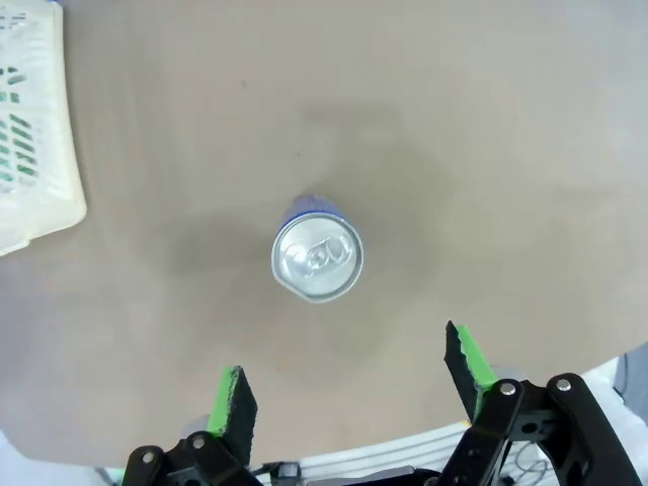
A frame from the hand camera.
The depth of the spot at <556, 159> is 33cm.
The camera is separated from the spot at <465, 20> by 29cm.
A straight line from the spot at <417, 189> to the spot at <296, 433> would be 30cm long.
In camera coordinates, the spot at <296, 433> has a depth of 40cm.
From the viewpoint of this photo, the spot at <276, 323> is 36cm away.
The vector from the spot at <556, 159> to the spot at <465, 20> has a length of 17cm.
